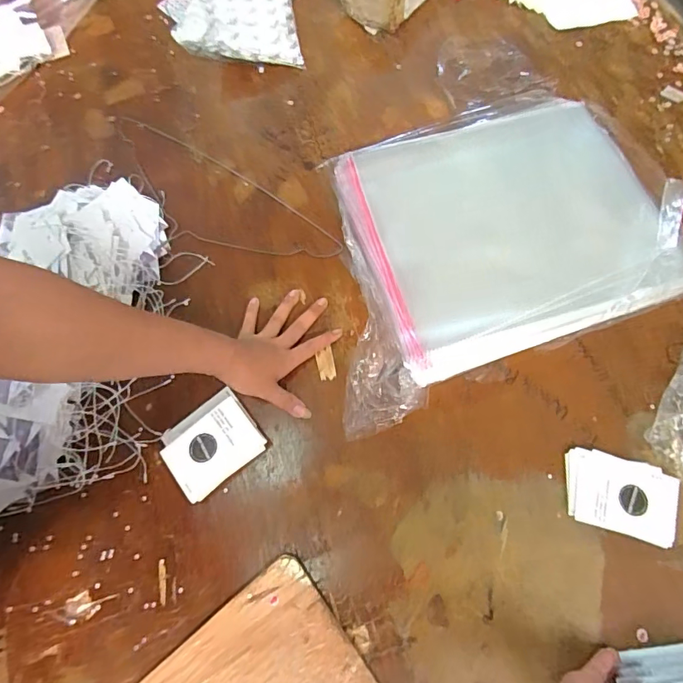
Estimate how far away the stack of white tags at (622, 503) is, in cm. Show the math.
Edge pixels: (565, 477), (678, 513)
Real size ~ 12.5 cm
Size in the image = sqrt((678 - 565)**2 + (513 - 477)**2) = 119 px
Focal length ~ 450 px
Distance = focal length * real size / size in the image = 450 * 12.5 / 119 = 47.3 cm
